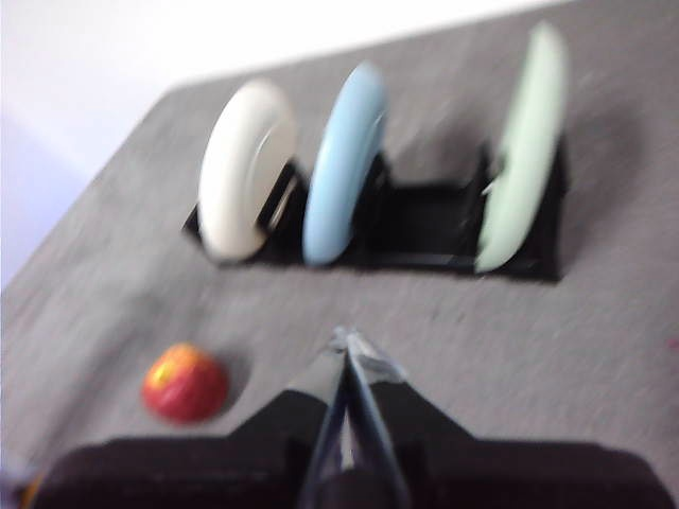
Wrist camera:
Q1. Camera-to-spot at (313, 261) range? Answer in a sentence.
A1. The spot at (313, 261) appears at a camera distance of 45.5 centimetres.

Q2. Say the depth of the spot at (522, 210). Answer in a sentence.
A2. The z-distance from the camera to the spot at (522, 210) is 31.7 centimetres.

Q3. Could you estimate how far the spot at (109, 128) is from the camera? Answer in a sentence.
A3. The depth of the spot at (109, 128) is 125.4 centimetres.

